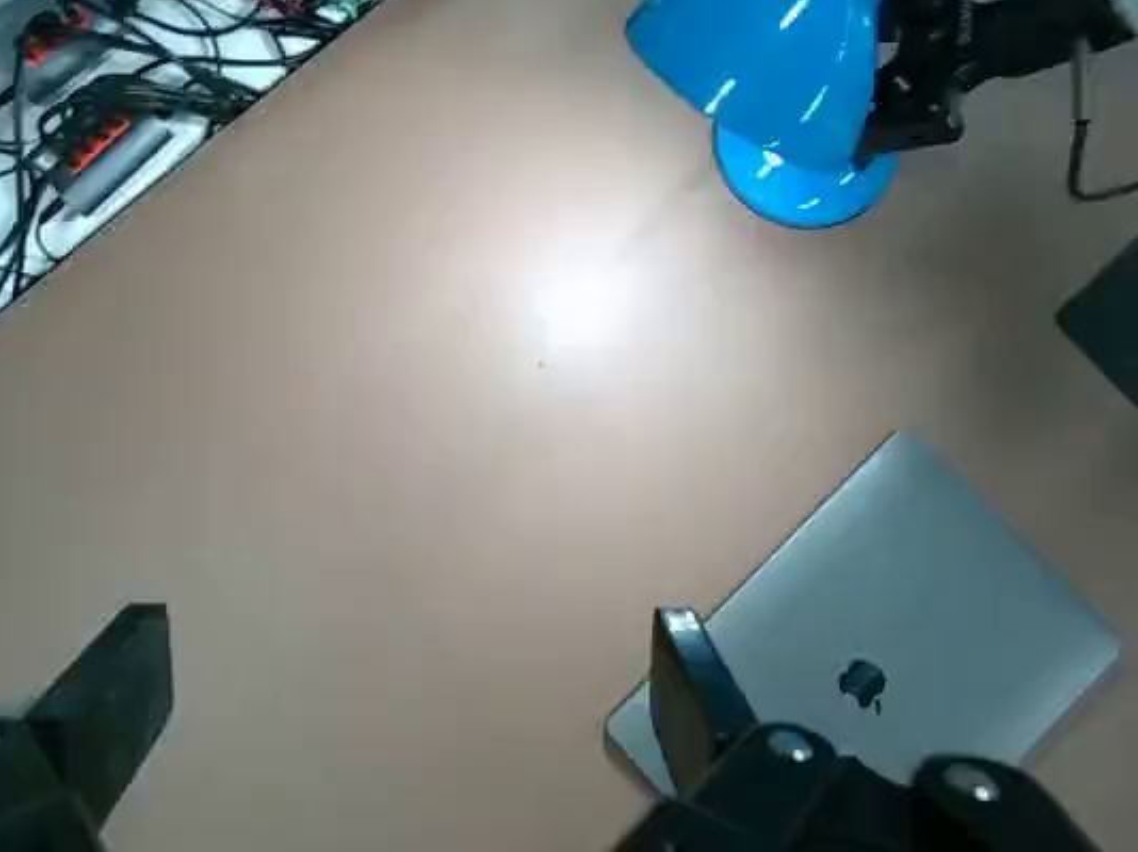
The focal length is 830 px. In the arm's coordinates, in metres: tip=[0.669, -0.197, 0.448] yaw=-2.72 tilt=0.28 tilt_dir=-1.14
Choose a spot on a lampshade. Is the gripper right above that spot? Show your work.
Lampshade: at (761, 33)
Where the gripper would land: (461, 518)
Gap right in the picture ≈ 0.121 m
Gap up in the picture ≈ 0.194 m
Picture right, in the arm's axes = (cos(yaw), sin(yaw)) = (cos(-2.72), sin(-2.72)) = (-0.912, -0.409)
Picture up, in the arm's axes = (-sin(yaw), cos(yaw)) = (0.409, -0.912)
Move = gap right · picture right + gap up · picture up = 0.121 · (-0.912, -0.409) + 0.194 · (0.409, -0.912) = (-0.031, -0.226) m
Target = tip + move = (0.669, -0.197) + (-0.031, -0.226) = (0.638, -0.423) m
Length of the move = √((-0.031)² + (-0.226)²) = 0.228 m
Lined up (within 0.02 m)? 0.228 ≥ 0.02, so no
